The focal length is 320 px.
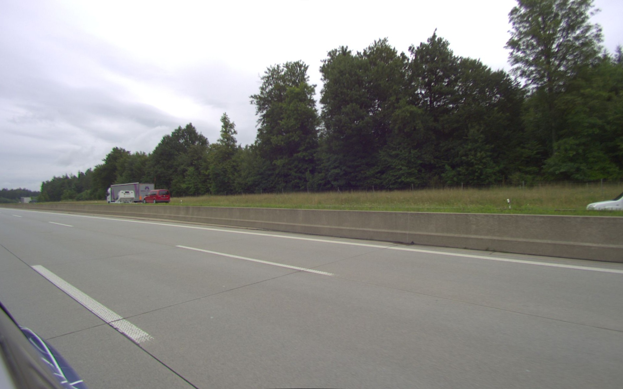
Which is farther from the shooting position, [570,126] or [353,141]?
[353,141]

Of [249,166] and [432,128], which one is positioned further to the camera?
[249,166]

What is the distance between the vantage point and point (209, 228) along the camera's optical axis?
1649 centimetres

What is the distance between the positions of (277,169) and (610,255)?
6214cm

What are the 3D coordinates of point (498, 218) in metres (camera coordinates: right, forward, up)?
(5.17, 8.73, -0.67)

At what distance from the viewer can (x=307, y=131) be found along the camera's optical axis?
212ft

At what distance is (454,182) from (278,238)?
39.3m

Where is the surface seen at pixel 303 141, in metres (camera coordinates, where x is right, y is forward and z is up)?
(-0.67, 63.05, 9.91)

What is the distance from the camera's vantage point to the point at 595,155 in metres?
35.5

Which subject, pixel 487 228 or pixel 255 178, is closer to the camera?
pixel 487 228

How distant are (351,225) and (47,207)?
189ft

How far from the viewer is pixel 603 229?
730cm

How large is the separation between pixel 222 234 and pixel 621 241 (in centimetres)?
1217

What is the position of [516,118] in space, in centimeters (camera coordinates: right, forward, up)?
(2728, 4206, 950)

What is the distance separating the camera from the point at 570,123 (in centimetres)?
3676

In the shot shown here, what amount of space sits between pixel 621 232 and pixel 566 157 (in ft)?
120

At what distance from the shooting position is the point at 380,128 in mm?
57691

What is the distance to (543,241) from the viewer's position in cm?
797

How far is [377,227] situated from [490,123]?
38.6 meters

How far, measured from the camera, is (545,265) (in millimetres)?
6581

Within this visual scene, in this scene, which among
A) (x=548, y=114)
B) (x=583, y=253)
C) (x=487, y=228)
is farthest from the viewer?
(x=548, y=114)

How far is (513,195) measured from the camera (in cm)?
2849

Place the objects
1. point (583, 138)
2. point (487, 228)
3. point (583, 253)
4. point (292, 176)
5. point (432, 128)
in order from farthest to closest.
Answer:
point (292, 176) → point (432, 128) → point (583, 138) → point (487, 228) → point (583, 253)
